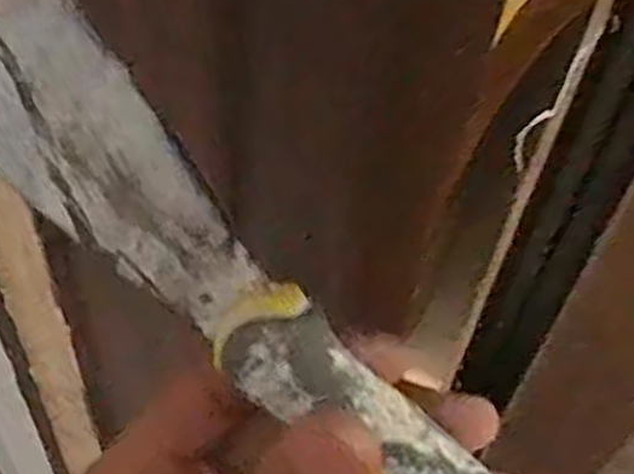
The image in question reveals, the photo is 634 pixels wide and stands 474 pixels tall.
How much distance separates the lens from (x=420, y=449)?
17.5cm

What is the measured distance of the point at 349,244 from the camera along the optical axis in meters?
0.30

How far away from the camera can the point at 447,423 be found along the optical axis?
0.19 meters

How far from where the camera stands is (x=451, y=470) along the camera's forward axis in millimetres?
174

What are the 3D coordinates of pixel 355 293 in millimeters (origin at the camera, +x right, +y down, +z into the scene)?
(13, 20, 304)

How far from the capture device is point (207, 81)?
0.863 feet

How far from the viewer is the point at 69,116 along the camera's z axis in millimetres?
194

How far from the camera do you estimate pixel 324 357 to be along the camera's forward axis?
0.18 meters

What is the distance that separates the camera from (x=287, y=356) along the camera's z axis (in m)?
0.18

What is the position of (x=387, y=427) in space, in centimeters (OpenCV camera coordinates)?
(1.4, 3.8, 17.6)

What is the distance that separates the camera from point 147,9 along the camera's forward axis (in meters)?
0.24

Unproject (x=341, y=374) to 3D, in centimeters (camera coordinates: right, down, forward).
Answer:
(0.5, 2.8, 17.9)
